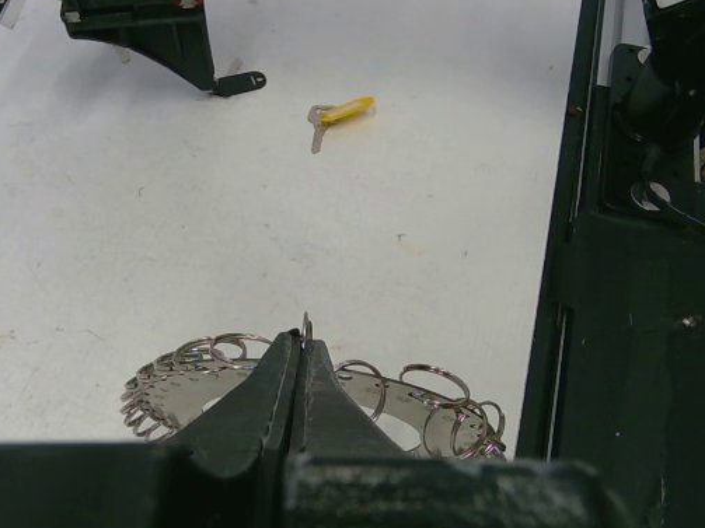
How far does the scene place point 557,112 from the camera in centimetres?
49.4

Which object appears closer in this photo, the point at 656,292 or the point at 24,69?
the point at 656,292

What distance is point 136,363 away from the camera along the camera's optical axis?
359mm

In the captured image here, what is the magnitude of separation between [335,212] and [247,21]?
0.25 meters

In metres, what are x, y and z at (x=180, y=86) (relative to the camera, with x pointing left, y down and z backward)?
(0.156, -0.161, -0.495)

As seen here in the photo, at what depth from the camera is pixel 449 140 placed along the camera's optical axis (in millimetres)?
472

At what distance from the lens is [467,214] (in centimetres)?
43.3

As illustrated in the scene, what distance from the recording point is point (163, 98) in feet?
1.60

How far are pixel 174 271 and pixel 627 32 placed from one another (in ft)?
1.59

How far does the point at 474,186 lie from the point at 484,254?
6.3 cm

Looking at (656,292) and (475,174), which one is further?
(475,174)

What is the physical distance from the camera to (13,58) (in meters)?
0.51

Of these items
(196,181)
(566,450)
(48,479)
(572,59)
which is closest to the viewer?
(48,479)

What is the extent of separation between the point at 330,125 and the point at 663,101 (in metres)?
0.26

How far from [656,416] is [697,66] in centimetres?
23.5

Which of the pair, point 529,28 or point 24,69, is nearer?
point 24,69

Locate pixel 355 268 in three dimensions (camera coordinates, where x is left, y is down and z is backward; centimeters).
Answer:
(-0.2, 0.3, -40.5)

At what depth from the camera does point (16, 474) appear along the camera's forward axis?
0.102 feet

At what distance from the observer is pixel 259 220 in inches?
16.66

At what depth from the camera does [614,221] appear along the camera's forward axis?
0.43 metres

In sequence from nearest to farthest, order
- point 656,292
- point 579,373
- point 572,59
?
point 579,373, point 656,292, point 572,59

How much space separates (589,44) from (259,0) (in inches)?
12.83

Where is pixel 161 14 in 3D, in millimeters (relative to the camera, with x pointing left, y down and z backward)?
(138, -180, -396)
